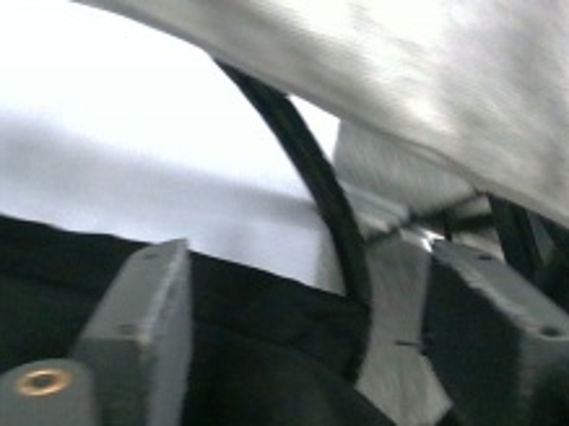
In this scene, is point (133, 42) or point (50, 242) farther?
point (133, 42)

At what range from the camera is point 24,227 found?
0.477ft

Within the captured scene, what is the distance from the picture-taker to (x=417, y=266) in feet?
3.946

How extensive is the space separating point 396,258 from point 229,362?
1098 mm

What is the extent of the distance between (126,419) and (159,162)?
127 millimetres

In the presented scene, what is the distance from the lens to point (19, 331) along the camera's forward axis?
114 millimetres

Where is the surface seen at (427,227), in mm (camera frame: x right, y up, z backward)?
(291, -31, -1171)

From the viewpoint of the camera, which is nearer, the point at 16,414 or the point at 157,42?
the point at 16,414

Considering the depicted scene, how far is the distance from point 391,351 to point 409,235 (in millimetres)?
295

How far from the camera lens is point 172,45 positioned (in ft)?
0.738

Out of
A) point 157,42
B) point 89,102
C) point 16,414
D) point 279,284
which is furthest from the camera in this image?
point 157,42

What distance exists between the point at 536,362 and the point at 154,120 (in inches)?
5.94

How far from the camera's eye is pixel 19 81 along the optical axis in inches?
7.06

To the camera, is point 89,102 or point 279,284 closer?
point 279,284

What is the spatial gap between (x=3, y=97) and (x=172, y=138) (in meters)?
0.054

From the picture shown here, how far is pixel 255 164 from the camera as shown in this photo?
0.201 metres

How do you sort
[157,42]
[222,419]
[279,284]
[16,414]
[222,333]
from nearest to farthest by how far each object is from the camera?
1. [16,414]
2. [222,419]
3. [222,333]
4. [279,284]
5. [157,42]

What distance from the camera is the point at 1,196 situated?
15.0 cm

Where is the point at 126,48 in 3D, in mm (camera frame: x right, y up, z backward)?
(-60, 61, -212)

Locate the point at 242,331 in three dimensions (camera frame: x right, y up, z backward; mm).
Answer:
(-10, -29, -137)

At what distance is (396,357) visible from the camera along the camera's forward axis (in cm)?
103.0

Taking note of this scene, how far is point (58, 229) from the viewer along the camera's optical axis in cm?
14.9

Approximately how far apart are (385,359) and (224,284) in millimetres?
926
